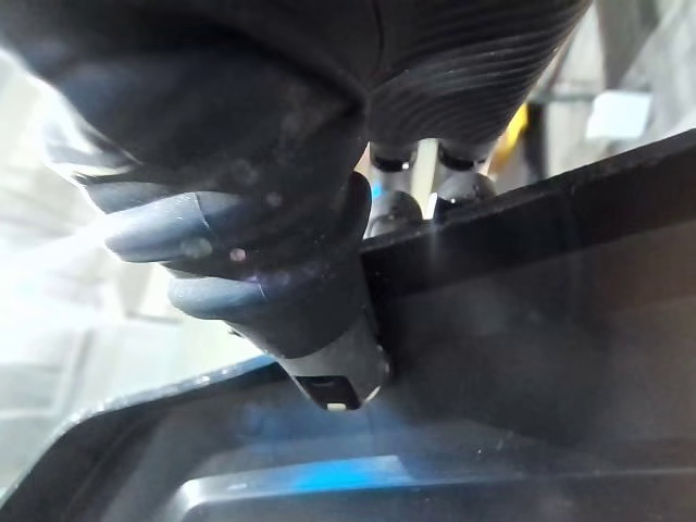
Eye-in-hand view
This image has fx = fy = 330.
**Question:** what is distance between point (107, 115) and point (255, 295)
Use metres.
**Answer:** 0.039

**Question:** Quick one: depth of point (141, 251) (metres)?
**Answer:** 0.064

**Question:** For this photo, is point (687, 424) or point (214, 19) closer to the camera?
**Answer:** point (214, 19)

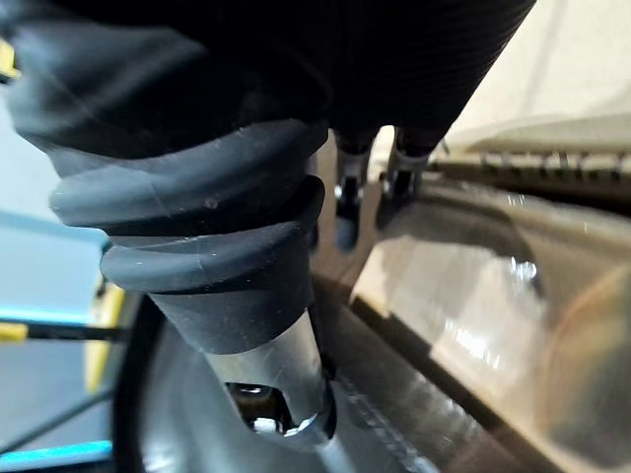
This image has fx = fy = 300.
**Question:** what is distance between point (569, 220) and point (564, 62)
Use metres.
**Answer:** 0.086

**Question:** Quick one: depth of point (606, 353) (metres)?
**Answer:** 0.108

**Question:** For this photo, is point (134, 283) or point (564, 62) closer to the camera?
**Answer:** point (134, 283)

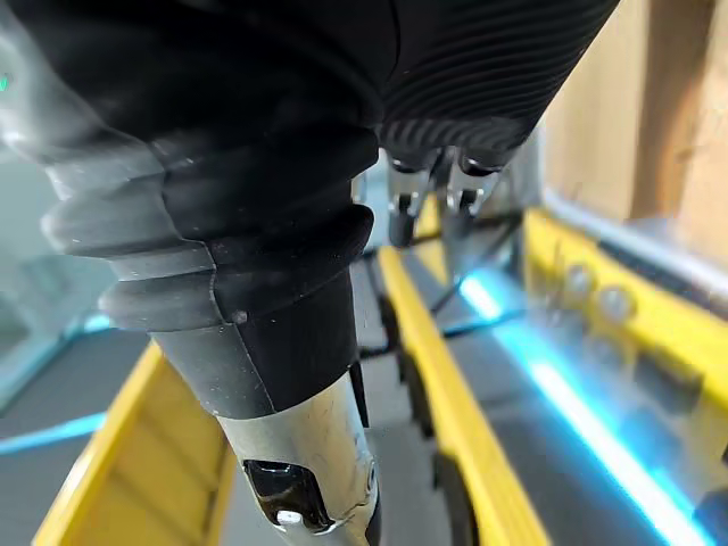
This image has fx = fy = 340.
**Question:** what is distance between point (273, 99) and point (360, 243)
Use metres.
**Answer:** 0.033

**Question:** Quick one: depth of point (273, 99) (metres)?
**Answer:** 0.049

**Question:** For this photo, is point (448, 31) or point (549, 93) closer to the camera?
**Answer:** point (448, 31)

